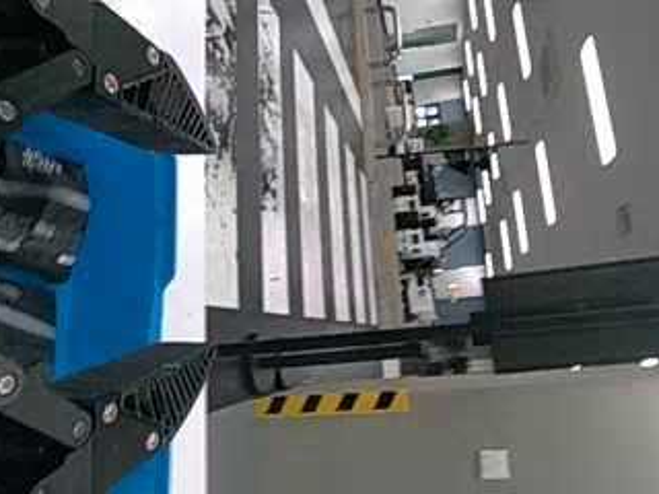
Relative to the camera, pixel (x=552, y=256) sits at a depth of 248.8 inches.
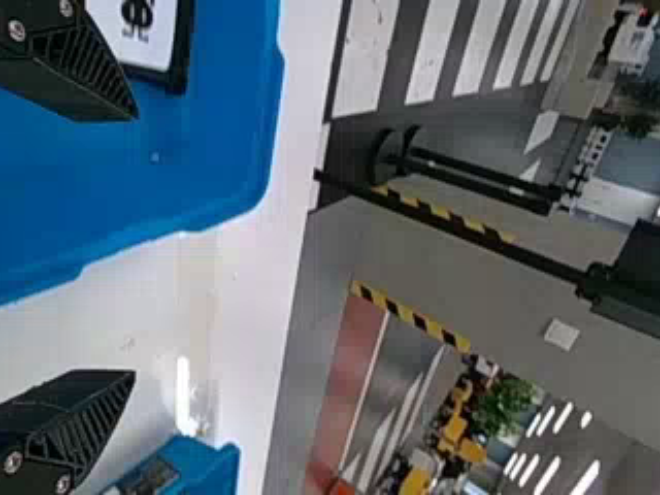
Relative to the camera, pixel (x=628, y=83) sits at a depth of 378.4 inches.
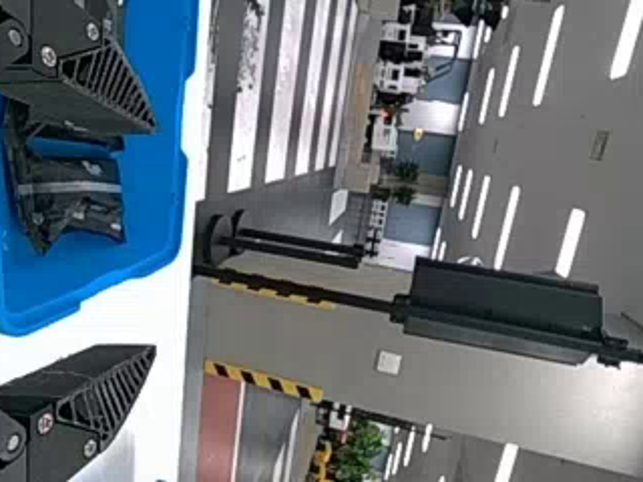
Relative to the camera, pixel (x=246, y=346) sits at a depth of 108.8 inches.
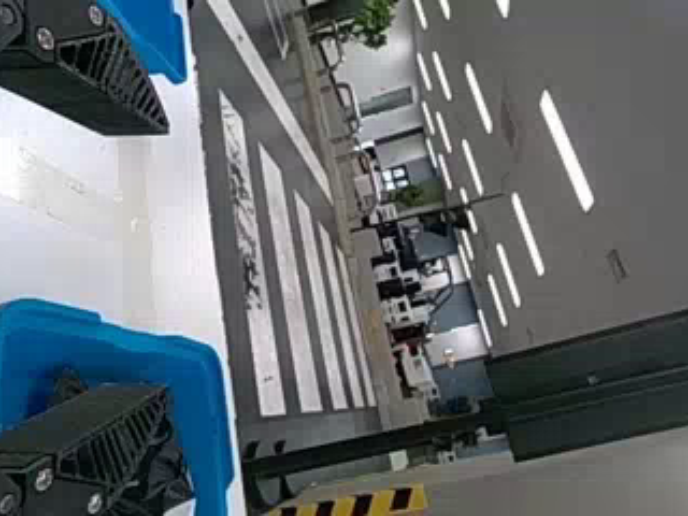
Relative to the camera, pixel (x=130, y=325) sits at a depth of 17.4 inches.
